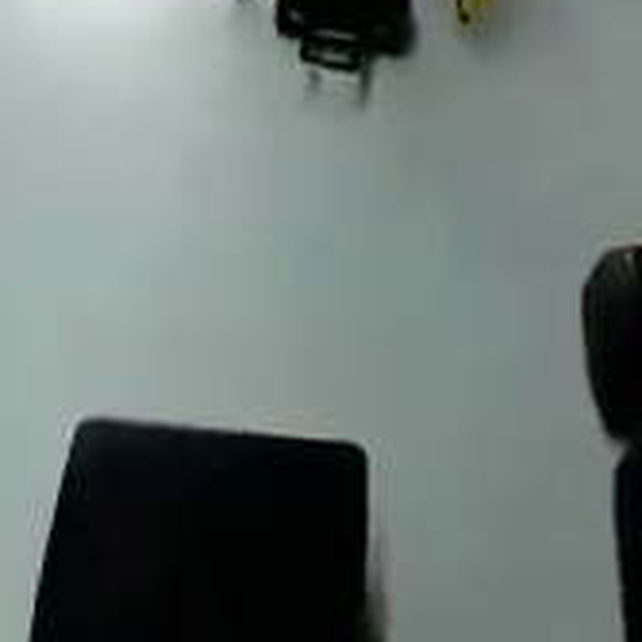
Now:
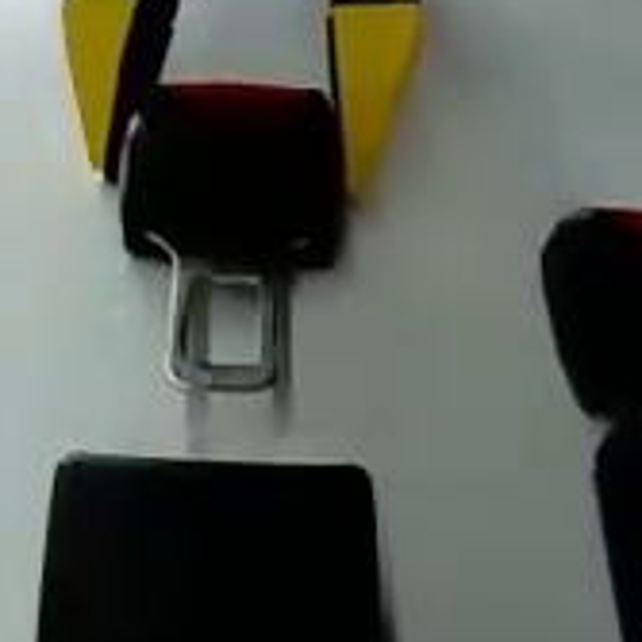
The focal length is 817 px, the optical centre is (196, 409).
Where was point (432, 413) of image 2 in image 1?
[459, 421]
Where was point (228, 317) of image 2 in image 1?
moved
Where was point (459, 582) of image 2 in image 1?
[467, 579]
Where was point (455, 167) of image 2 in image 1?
[508, 205]
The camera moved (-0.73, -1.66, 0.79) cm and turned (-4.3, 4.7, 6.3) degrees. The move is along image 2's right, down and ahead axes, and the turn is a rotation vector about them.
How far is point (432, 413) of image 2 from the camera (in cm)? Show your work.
Same point in image 1: (459, 421)
Lens distortion: too large to triangulate
Depth by eye ≈ 16.7 cm
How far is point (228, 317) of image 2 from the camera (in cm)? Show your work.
Same point in image 1: it moved, so can't triangulate
Depth by eye ≈ 18.0 cm
